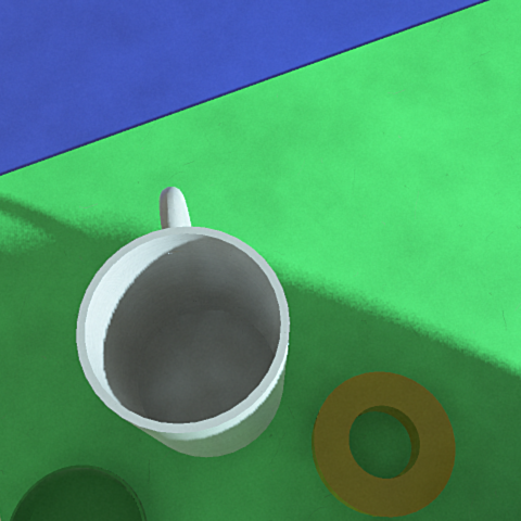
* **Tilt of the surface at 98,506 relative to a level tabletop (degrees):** 0°
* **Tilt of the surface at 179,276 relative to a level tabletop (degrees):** 90°
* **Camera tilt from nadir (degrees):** 22°
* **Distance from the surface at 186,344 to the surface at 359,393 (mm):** 89 mm
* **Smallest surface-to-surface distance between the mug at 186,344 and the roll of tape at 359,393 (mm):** 19 mm
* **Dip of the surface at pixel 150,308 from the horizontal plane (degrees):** 90°
